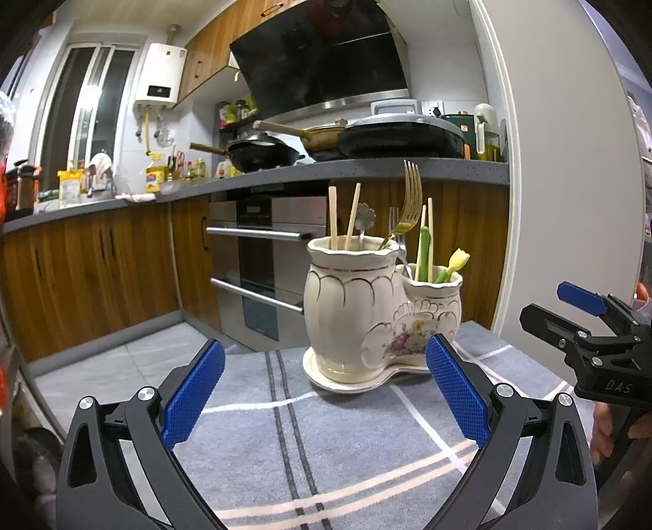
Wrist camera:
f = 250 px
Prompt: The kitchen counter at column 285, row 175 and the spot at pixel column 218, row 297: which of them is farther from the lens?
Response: the spot at pixel column 218, row 297

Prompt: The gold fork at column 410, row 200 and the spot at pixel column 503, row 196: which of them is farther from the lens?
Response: the spot at pixel column 503, row 196

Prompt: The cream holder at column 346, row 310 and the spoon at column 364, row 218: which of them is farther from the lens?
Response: the spoon

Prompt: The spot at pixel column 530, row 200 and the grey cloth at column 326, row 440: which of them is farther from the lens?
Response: the spot at pixel column 530, row 200

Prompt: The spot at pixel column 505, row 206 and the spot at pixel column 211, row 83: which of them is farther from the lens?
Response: the spot at pixel column 211, row 83

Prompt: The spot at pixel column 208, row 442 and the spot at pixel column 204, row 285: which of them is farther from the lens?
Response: the spot at pixel column 204, row 285

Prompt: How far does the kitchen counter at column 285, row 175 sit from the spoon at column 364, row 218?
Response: 47.2 cm

